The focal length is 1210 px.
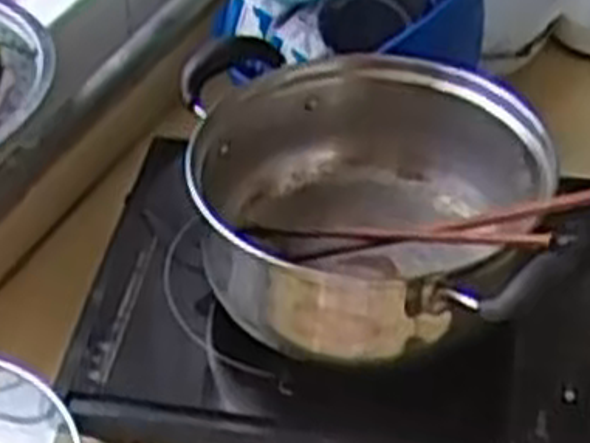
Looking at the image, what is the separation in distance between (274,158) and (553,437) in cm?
26.0

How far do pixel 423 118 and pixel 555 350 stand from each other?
185 mm

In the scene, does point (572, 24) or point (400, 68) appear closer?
point (400, 68)

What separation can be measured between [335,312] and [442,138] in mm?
194

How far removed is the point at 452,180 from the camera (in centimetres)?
84.0

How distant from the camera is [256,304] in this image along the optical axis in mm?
722

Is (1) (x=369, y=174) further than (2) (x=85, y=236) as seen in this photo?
No

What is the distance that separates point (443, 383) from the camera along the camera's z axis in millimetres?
710

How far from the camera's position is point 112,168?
0.997 metres

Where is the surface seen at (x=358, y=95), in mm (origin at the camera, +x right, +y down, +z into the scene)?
(42, -84, 821)

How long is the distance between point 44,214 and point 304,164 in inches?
10.32

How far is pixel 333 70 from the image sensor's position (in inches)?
31.63

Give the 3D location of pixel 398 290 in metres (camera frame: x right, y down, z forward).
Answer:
(0.056, 0.038, 0.666)

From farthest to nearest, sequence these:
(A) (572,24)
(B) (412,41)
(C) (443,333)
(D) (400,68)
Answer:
1. (A) (572,24)
2. (B) (412,41)
3. (D) (400,68)
4. (C) (443,333)

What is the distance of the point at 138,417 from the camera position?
721mm

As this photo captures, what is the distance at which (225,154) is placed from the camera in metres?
0.790

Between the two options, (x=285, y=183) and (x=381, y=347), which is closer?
(x=381, y=347)

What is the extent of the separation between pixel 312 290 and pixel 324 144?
0.593 ft

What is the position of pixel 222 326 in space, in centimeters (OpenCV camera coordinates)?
(-4.5, 6.5, 75.0)

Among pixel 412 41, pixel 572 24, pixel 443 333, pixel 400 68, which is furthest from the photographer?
pixel 572 24

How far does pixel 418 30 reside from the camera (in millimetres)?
900

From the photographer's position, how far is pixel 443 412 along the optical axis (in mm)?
706

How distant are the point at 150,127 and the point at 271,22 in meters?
0.128
